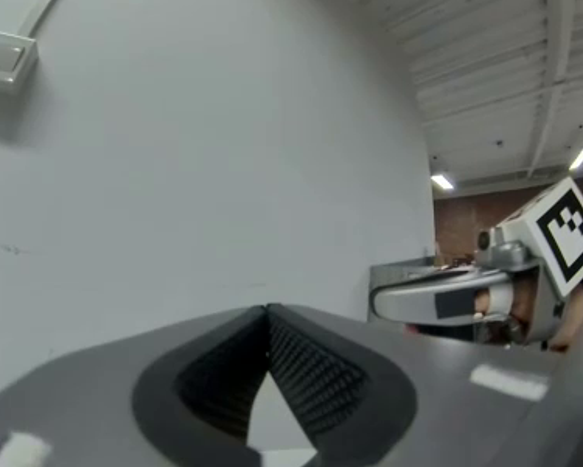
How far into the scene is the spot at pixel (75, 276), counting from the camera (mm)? 259 mm.
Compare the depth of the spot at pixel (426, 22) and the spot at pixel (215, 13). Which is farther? The spot at pixel (426, 22).
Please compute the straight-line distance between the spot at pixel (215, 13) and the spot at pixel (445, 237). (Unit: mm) 5100 mm.
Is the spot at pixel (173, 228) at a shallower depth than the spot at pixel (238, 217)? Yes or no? Yes.
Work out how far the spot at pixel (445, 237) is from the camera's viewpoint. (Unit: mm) 4325 mm.
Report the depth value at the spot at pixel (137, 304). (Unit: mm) 325 mm.
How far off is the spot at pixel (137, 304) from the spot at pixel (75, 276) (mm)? 106 mm.
